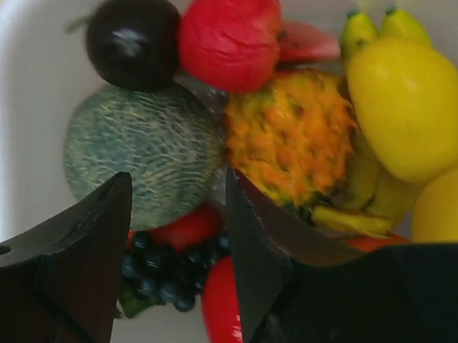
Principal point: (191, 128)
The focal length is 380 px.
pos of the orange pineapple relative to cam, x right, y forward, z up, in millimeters (64, 251, 0)
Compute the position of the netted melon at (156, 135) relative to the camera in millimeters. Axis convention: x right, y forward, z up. (-23, 245, -5)
